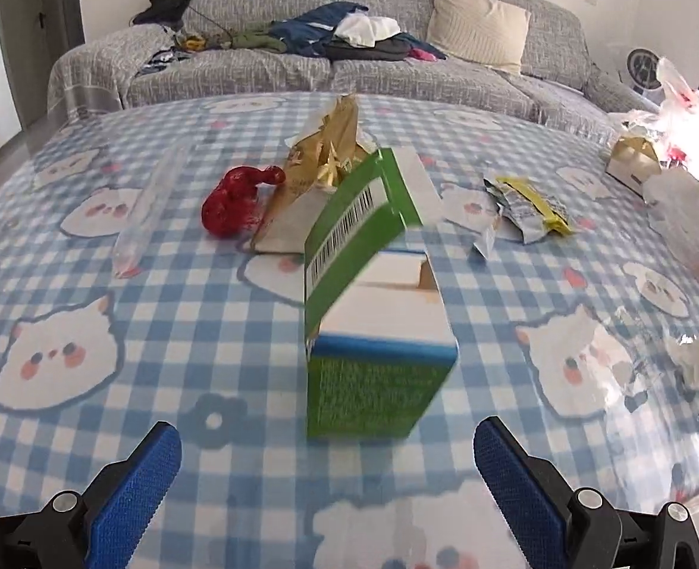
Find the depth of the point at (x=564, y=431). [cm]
Approximately 16.8 centimeters.
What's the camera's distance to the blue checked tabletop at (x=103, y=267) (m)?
Close to 0.224 meters.
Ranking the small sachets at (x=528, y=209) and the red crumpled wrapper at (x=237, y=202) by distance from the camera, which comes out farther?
The small sachets, it's more distant.
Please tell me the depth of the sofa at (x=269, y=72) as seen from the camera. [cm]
It's 89.8 centimeters away.
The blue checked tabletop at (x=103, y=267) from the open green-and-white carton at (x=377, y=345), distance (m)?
Straight line: 0.224 meters.
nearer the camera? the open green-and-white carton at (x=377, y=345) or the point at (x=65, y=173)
The open green-and-white carton at (x=377, y=345) is closer to the camera.
